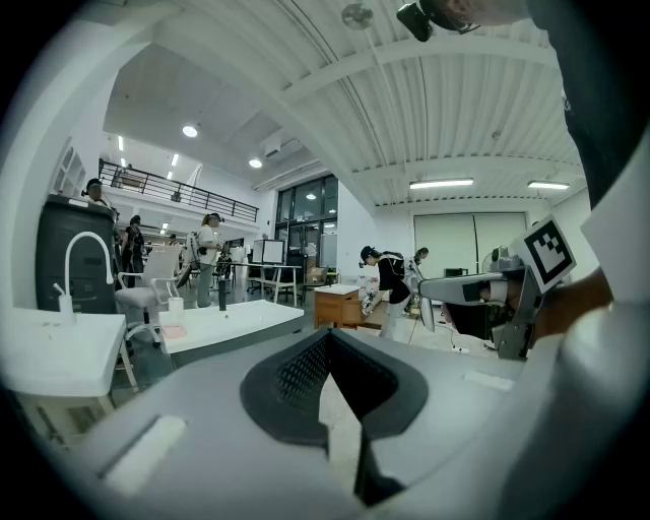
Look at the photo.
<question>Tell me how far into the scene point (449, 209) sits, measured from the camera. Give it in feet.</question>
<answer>11.2</answer>
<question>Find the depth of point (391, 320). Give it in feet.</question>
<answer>5.0</answer>
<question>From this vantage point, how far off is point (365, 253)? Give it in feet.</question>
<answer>5.6</answer>
